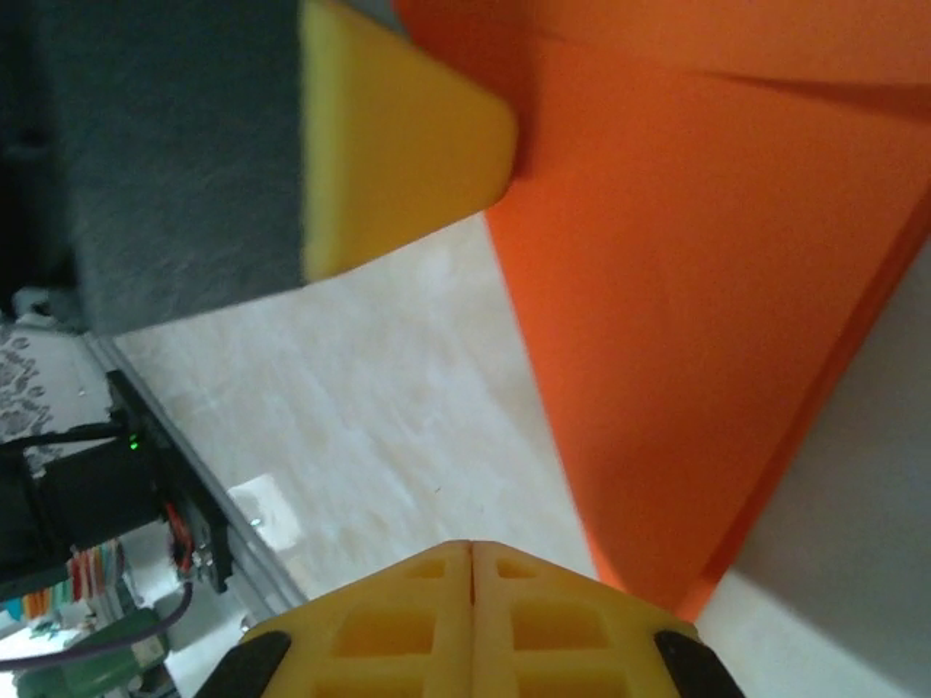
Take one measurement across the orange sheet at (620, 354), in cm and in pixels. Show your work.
Real size ≈ 8.3 cm
Opposite edges: (589, 538), (671, 68)
Apparent size = √((671 - 589)² + (538 - 68)²) = 477 px
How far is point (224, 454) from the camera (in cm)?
29.3
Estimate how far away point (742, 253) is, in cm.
7.7
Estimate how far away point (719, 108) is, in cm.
7.4
